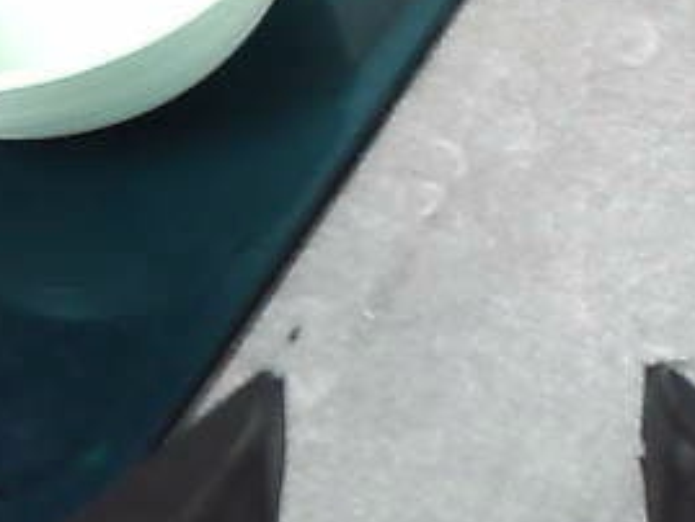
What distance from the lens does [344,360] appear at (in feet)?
0.881

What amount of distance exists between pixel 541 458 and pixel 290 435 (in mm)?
55

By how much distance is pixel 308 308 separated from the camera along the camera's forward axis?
27.5 centimetres

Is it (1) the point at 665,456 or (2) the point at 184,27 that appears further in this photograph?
(2) the point at 184,27

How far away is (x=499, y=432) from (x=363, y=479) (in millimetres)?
31

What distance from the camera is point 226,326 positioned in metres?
0.267

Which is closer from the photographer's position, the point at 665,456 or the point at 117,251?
the point at 665,456

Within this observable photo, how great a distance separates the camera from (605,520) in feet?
0.816

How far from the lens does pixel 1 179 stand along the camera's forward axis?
293mm

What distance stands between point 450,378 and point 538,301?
2.7 cm

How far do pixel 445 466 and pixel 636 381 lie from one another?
1.83 inches

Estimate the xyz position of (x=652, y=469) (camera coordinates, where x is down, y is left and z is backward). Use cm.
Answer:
(2.0, -3.0, -11.6)

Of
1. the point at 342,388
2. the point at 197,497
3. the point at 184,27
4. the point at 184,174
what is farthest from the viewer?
the point at 184,174

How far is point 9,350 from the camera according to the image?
0.273 meters

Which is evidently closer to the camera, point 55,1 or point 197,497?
point 197,497

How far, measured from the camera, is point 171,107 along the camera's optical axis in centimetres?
29.7

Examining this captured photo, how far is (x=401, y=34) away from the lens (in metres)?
0.296

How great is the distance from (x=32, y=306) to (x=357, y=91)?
0.091 m

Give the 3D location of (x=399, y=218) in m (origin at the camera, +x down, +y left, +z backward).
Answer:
(-0.010, -0.012, -0.282)

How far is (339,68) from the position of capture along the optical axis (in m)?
0.297

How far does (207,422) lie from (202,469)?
11mm

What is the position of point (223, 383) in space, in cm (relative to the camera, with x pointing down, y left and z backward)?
(2.7, 2.7, -26.9)

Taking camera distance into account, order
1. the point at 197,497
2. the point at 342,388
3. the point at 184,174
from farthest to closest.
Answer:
the point at 184,174, the point at 342,388, the point at 197,497
